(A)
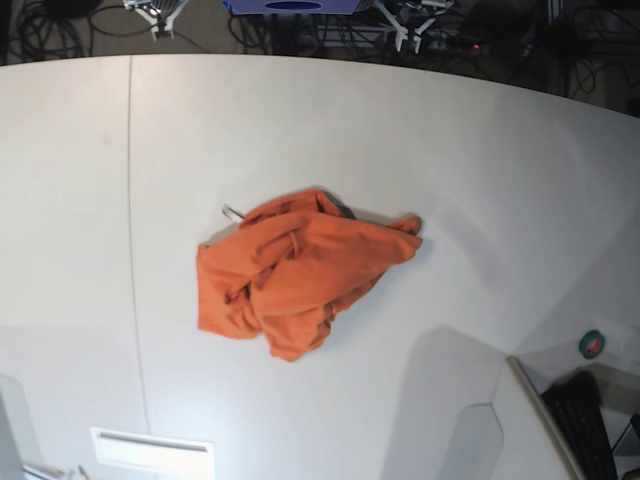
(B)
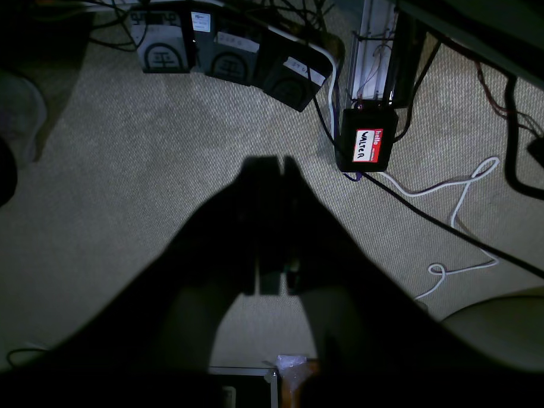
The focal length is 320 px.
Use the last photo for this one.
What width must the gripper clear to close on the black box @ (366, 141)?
Probably around 9.8 cm.
